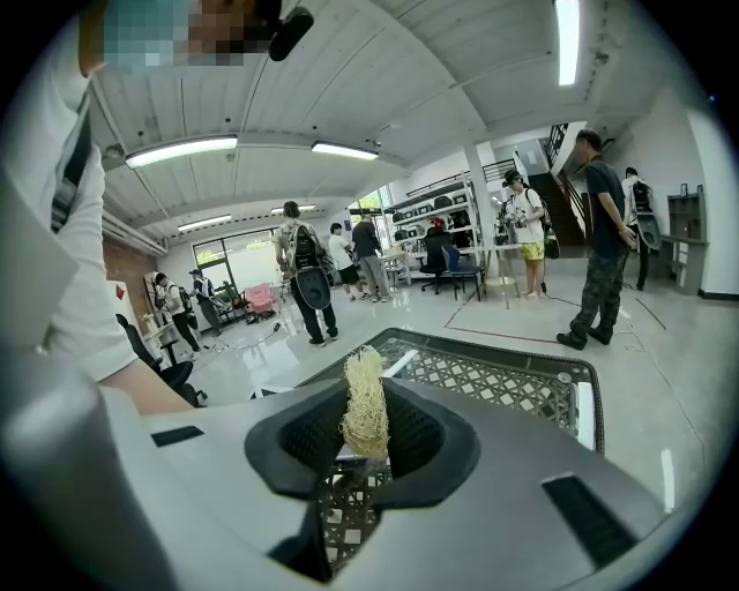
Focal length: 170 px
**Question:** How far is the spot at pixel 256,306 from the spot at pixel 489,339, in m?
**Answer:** 4.23 m

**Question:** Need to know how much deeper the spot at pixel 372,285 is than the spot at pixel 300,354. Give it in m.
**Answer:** 1.25 m

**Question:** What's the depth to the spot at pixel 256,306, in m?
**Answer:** 3.57 m

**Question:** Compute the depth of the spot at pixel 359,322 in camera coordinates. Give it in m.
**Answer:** 2.42 m

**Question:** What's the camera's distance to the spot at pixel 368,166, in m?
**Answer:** 3.22 m

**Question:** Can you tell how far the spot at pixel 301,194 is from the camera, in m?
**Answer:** 3.66 m

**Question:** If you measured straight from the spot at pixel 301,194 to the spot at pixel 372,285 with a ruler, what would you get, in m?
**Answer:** 2.78 m

